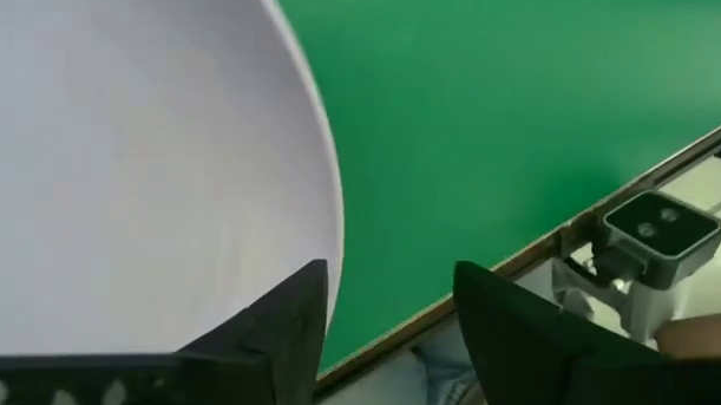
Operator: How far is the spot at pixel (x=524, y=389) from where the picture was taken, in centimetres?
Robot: 7.1 cm
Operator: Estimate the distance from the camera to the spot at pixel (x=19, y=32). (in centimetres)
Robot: 12.4 cm
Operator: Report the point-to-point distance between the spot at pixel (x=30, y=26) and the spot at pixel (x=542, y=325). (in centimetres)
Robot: 17.1 cm
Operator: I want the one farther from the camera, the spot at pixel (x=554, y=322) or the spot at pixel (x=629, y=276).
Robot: the spot at pixel (x=629, y=276)
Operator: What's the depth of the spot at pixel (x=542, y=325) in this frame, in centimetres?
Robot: 6.8 cm
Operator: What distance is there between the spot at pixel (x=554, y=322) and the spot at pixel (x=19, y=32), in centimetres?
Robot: 17.4 cm
